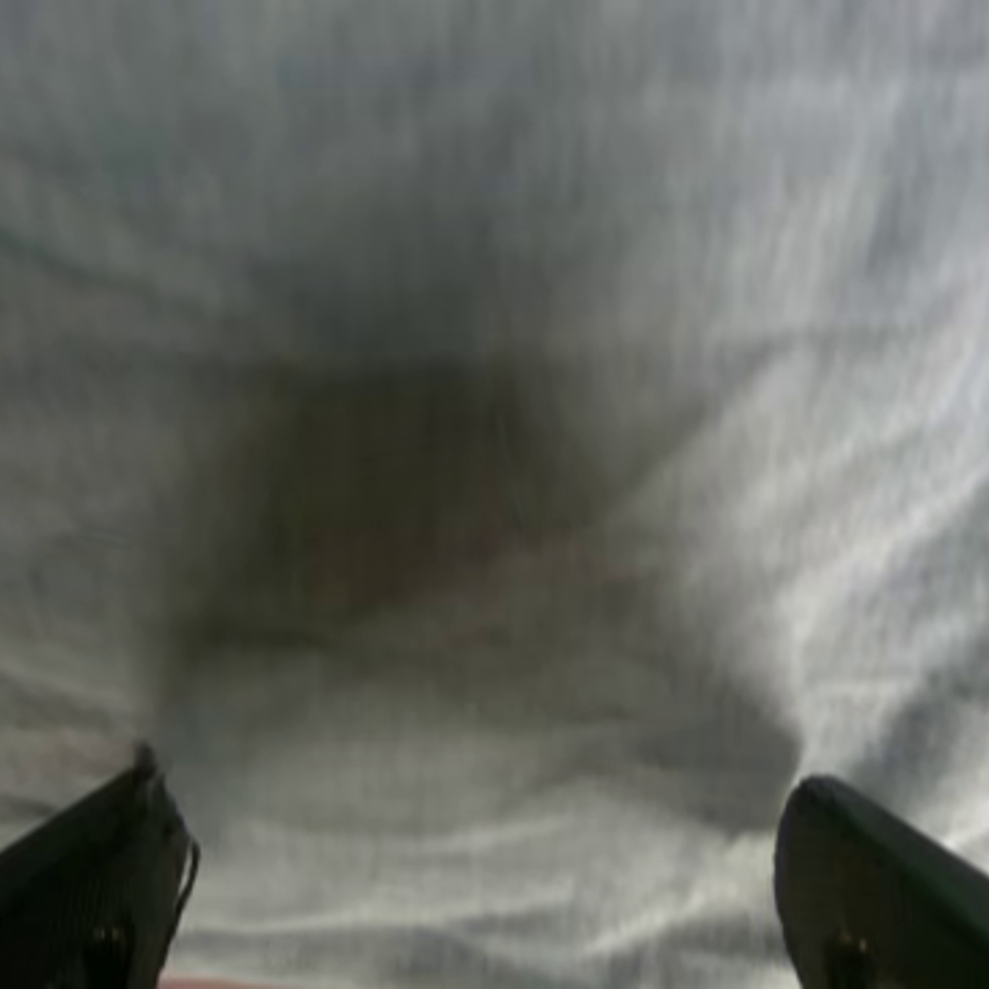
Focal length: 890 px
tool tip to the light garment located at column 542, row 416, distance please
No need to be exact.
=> Approximately 5 cm.
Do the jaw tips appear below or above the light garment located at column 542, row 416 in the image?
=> Below.
